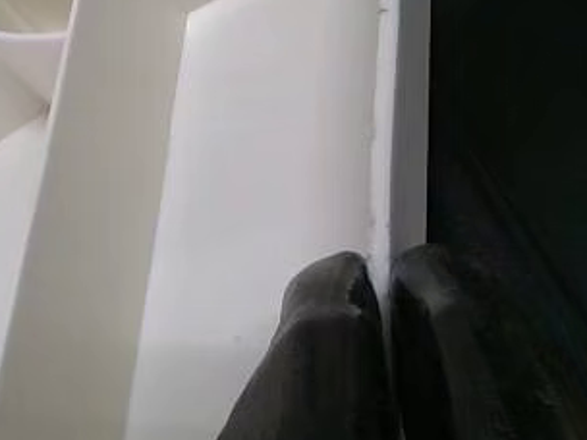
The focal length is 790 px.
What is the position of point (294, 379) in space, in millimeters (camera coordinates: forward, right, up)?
(68, 0, -14)

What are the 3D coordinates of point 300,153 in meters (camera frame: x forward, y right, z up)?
(0.161, 0.001, 0.014)

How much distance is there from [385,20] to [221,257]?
61mm

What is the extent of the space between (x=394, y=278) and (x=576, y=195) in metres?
0.06

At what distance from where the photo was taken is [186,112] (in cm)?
18.1

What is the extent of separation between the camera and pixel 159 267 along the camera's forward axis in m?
0.16

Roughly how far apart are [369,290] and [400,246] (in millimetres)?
13

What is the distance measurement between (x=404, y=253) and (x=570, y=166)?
6.4 centimetres

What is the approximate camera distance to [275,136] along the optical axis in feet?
0.55

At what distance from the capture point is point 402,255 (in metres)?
0.09

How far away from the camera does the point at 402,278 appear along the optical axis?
0.09 metres

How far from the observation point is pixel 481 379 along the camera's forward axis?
0.07m

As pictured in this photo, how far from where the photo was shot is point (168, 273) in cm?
16.0

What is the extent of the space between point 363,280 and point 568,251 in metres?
0.06

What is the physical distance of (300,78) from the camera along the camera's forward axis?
171 mm

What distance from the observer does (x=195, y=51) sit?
0.19m

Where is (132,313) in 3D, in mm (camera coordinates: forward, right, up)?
(153, -31, -18)
